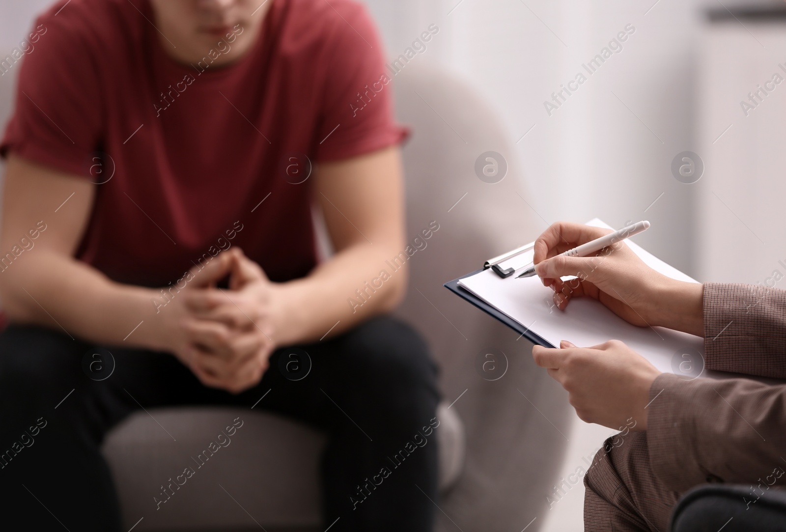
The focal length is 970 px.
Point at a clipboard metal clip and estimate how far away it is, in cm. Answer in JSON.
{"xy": [505, 258], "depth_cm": 101.6}
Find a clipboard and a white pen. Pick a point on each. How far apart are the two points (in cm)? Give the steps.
Clipboard: at (578, 315), depth ≈ 97.7 cm
White pen: at (594, 245), depth ≈ 97.1 cm
Gap across the image ≈ 7.2 cm
Depth gap = 97.7 - 97.1 = 0.6 cm
Distance = √(gap across the image² + depth gap²) = √(7.2² + 0.6²) = 7.2 cm
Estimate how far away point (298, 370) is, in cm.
121.1
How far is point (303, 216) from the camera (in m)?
1.392
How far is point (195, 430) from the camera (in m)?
1.169
